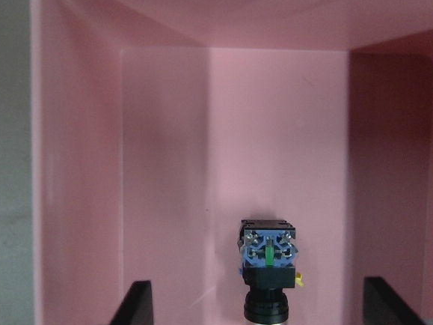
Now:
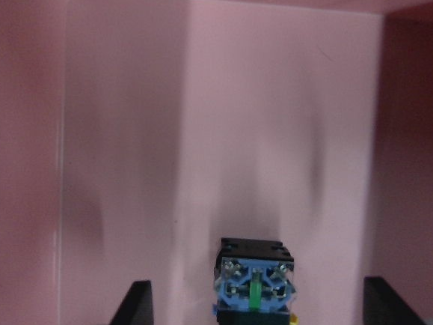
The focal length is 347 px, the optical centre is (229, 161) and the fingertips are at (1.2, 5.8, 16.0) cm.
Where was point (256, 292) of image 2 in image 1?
[270, 254]
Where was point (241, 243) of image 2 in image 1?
[257, 221]
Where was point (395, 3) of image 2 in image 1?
[356, 43]
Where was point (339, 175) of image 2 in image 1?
[324, 169]
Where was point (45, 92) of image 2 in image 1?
[112, 121]
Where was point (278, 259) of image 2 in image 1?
[284, 229]
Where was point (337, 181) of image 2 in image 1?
[323, 173]
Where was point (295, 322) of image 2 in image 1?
[299, 277]
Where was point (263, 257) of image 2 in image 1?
[273, 228]
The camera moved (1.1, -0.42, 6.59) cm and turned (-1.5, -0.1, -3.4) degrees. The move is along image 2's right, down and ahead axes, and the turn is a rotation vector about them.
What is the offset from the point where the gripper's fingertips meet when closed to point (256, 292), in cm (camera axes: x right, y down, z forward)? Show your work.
Match in image 1: (270, 254)
Lens distortion: small
With the camera's turn undone = (270, 254) rotated by (1.5, 0.1, 3.4) degrees = (265, 247)
Parallax in y = 247 - 292 = -45 px
Pixels from centre = 247 - 161 = 86 px
Depth = (focal length * move down - pixels from centre * move ahead) / parallax = (347 * (-0.42) - 86 * 6.59) / (-45) = (-145.74 - 566.74) / (-45) = -712.48 / (-45) = 15.8 cm
Right of the camera = (x - centre x) * depth / focal length = (256 - 229) * 15.8 / 347 = 1.2 cm
Down from the camera = (y - centre y) * depth / focal length = (292 - 161) * 15.8 / 347 = 6.0 cm
Offset = (right, down, depth) - fingertips = (1.2, 6.0, 15.8) - (1.2, 5.8, 16.0) = (0.0, 0.2, -0.2) cm
Would closing now pinch that exact spot? yes
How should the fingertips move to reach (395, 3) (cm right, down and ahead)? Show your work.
Match in image 1: (356, 43)
Lens distortion: small
With the camera's turn undone = (356, 43) rotated by (1.5, 0.1, 3.4) degrees = (365, 41)
Parallax in y = 41 - 3 = 38 px
Pixels from centre = 41 - 161 = -120 px
Depth = (focal length * move down - pixels from centre * move ahead) / parallax = (347 * (-0.42) - (-120) * 6.59) / 38 = (-145.74 - (-790.8)) / 38 = 645.06 / 38 = 17.0 cm
Right of the camera = (x - centre x) * depth / focal length = (395 - 229) * 17.0 / 347 = 8.1 cm
Down from the camera = (y - centre y) * depth / focal length = (3 - 161) * 17.0 / 347 = -7.7 cm
Offset = (right, down, depth) - fingertips = (8.1, -7.7, 17.0) - (1.2, 5.8, 16.0) = (6.9, -13.5, 1.0) cm
Would closing now pinch that exact spot? no
